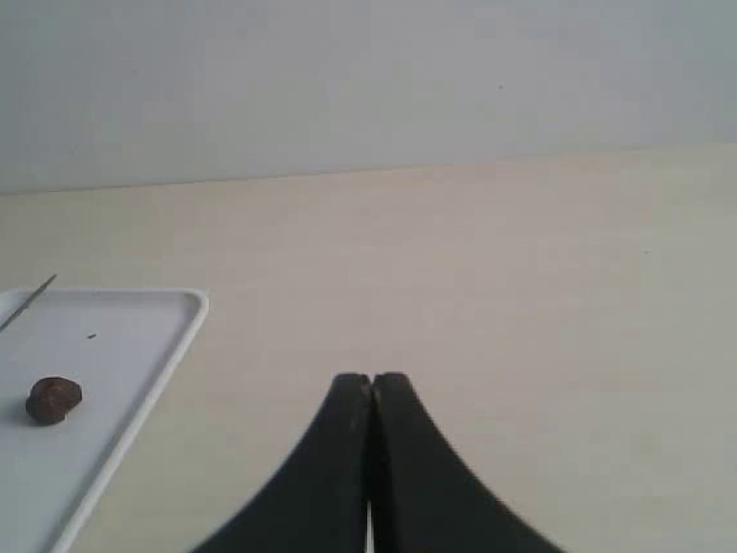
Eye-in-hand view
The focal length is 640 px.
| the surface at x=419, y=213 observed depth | 60.9 cm |
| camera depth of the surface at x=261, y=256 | 55.8 cm |
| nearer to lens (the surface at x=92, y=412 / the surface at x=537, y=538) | the surface at x=537, y=538 |
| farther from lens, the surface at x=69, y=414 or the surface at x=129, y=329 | the surface at x=129, y=329 |
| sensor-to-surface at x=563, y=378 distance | 40.6 cm |
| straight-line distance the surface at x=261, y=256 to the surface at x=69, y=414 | 20.4 cm |
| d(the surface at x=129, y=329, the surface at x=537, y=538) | 45.4 cm |
